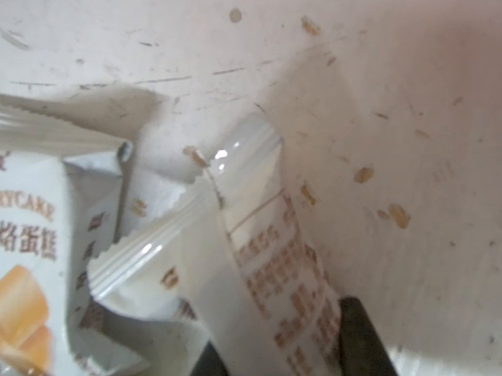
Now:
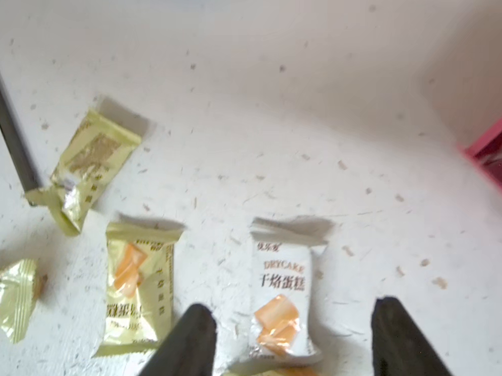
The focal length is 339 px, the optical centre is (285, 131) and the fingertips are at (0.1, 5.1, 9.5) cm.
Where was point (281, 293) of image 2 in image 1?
[20, 262]
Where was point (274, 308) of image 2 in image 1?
[11, 293]
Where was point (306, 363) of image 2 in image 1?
out of view
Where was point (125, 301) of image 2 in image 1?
out of view
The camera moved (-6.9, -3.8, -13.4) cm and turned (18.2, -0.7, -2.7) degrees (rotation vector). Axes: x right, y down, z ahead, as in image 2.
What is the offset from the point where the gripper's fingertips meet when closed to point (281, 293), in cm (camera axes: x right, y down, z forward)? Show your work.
Match in image 1: (20, 262)
Lens distortion: small
Without the rotation = (20, 262) rotated by (-18.2, 0.7, 2.7) degrees = (-34, 390)
Disparity in x = -34 - 281 = -315 px
Pixels from centre = -34 - 285 = -319 px
Depth = (focal length · move right - pixels from centre · move ahead) / disparity = (339 · (-6.9) - (-319) · (-13.4)) / (-315) = (-2339.1 - 4274.6) / (-315) = -6613.7 / (-315) = 21.0 cm
Right of the camera ≈ -0.2 cm
Down from the camera ≈ 9.4 cm
From the fingertips = (right, down, depth) - fingertips = (-0.2, 9.4, 21.0) - (0.1, 5.1, 9.5) = (-0.3, 4.3, 11.5) cm
Between the fingers? no
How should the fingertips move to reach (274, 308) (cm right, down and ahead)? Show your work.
Match in image 1: (11, 293)
Lens distortion: small
Without the rotation = (11, 293) rotated by (-18.2, 0.7, 2.7) degrees = (-58, 434)
Disparity in x = -58 - 274 = -332 px
Pixels from centre = -58 - 285 = -343 px
Depth = (focal length · move right - pixels from centre · move ahead) / disparity = (339 · (-6.9) - (-343) · (-13.4)) / (-332) = (-2339.1 - 4596.2) / (-332) = -6935.3 / (-332) = 20.9 cm
Right of the camera ≈ -0.7 cm
Down from the camera ≈ 10.2 cm
From the fingertips = (right, down, depth) - fingertips = (-0.7, 10.2, 20.9) - (0.1, 5.1, 9.5) = (-0.8, 5.1, 11.4) cm
Between the fingers? no
